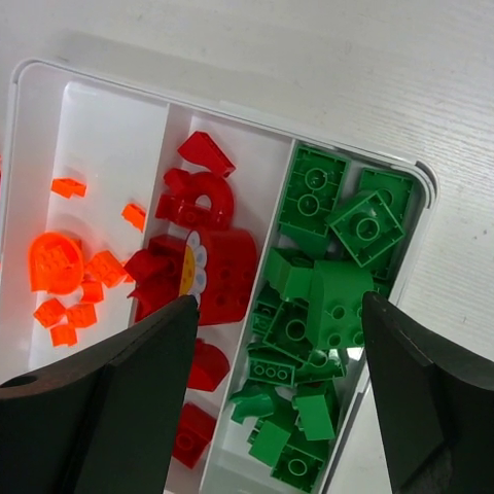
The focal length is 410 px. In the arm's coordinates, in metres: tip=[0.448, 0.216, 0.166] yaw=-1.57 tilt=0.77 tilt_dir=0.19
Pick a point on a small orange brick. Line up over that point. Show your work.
Small orange brick: pixel (49, 313)
Going straight down, the gripper lands at: (312, 265)
Error right in the image ≈ -0.212 m
Error up in the image ≈ -0.047 m
Image right, in the arm's axes = (cos(yaw), sin(yaw)) = (cos(-1.57), sin(-1.57)) = (0.001, -1.000)
Image up, in the arm's axes = (-sin(yaw), cos(yaw)) = (1.000, 0.001)
Move = error right × image right + error up × image up = -0.212 × (0.001, -1.000) + (-0.047) × (1.000, 0.001) = (-0.047, 0.212) m
Goal = tip + move = (0.448, 0.216) + (-0.047, 0.212) = (0.401, 0.428) m
Length of the move = √((-0.047)² + 0.212²) = 0.217 m
Lined up before moving (within 0.02 m)? 0.217 ≥ 0.02, so no
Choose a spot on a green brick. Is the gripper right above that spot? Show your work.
Green brick: pixel (363, 223)
Going straight down, the gripper lands at: (312, 265)
Error right in the image ≈ 0.028 m
Error up in the image ≈ 0.024 m
Image right, in the arm's axes = (cos(yaw), sin(yaw)) = (cos(-1.57), sin(-1.57)) = (0.001, -1.000)
Image up, in the arm's axes = (-sin(yaw), cos(yaw)) = (1.000, 0.001)
Move = error right × image right + error up × image up = 0.028 × (0.001, -1.000) + 0.024 × (1.000, 0.001) = (0.024, -0.028) m
Goal = tip + move = (0.448, 0.216) + (0.024, -0.028) = (0.472, 0.188) m
Length of the move = √(0.024² + (-0.028)²) = 0.037 m
Lined up (within 0.02 m)? 0.037 ≥ 0.02, so no
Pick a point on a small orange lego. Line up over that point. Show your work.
Small orange lego: pixel (68, 187)
Going straight down, the gripper lands at: (312, 265)
Error right in the image ≈ -0.179 m
Error up in the image ≈ 0.049 m
Image right, in the arm's axes = (cos(yaw), sin(yaw)) = (cos(-1.57), sin(-1.57)) = (0.001, -1.000)
Image up, in the arm's axes = (-sin(yaw), cos(yaw)) = (1.000, 0.001)
Move = error right × image right + error up × image up = -0.179 × (0.001, -1.000) + 0.049 × (1.000, 0.001) = (0.049, 0.179) m
Goal = tip + move = (0.448, 0.216) + (0.049, 0.179) = (0.497, 0.395) m
Length of the move = √(0.049² + 0.179²) = 0.186 m
Lined up before moving (within 0.02 m)? 0.186 ≥ 0.02, so no
